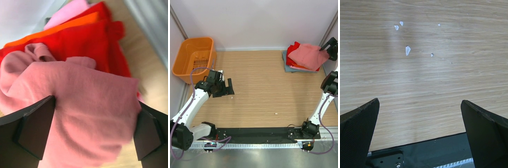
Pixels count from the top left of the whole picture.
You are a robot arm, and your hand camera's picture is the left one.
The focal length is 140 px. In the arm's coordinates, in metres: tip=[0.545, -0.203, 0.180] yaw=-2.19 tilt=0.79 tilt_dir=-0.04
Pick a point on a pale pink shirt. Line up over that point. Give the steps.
Pale pink shirt: pixel (67, 12)
Where the gripper would land: (89, 100)
Gap right in the image ≈ -0.104 m
Gap up in the image ≈ 0.121 m
Image right, in the arm's axes = (cos(yaw), sin(yaw)) = (cos(-2.19), sin(-2.19)) = (-0.580, -0.814)
Image up, in the arm's axes = (-sin(yaw), cos(yaw)) = (0.814, -0.580)
Move = gap right * image right + gap up * image up = -0.104 * (-0.580, -0.814) + 0.121 * (0.814, -0.580) = (0.159, 0.014) m
Target = tip + move = (0.545, -0.203) + (0.159, 0.014) = (0.704, -0.189) m
Length of the move = sqrt(0.159^2 + 0.014^2) = 0.160 m
Already lined up (within 0.02 m)? 0.160 >= 0.02, so no
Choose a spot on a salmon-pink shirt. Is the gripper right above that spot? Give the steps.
Salmon-pink shirt: pixel (84, 101)
Where the gripper would land: (89, 100)
Gap right in the image ≈ 0.006 m (measured parallel to the ground, though from here the point appears left of the landing spot)
Gap up in the image ≈ 0.007 m
Image right, in the arm's axes = (cos(yaw), sin(yaw)) = (cos(-2.19), sin(-2.19)) = (-0.580, -0.814)
Image up, in the arm's axes = (-sin(yaw), cos(yaw)) = (0.814, -0.580)
Move = gap right * image right + gap up * image up = 0.006 * (-0.580, -0.814) + 0.007 * (0.814, -0.580) = (0.002, -0.009) m
Target = tip + move = (0.545, -0.203) + (0.002, -0.009) = (0.547, -0.212) m
Length of the move = sqrt(0.002^2 + (-0.009)^2) = 0.009 m
Lined up (within 0.02 m)? 0.009 < 0.02, so yes
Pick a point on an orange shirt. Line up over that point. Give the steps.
Orange shirt: pixel (49, 31)
Where the gripper would land: (89, 100)
Gap right in the image ≈ -0.120 m
Gap up in the image ≈ 0.085 m
Image right, in the arm's axes = (cos(yaw), sin(yaw)) = (cos(-2.19), sin(-2.19)) = (-0.580, -0.814)
Image up, in the arm's axes = (-sin(yaw), cos(yaw)) = (0.814, -0.580)
Move = gap right * image right + gap up * image up = -0.120 * (-0.580, -0.814) + 0.085 * (0.814, -0.580) = (0.139, 0.048) m
Target = tip + move = (0.545, -0.203) + (0.139, 0.048) = (0.684, -0.155) m
Length of the move = sqrt(0.139^2 + 0.048^2) = 0.147 m
Already lined up (within 0.02 m)? 0.147 >= 0.02, so no
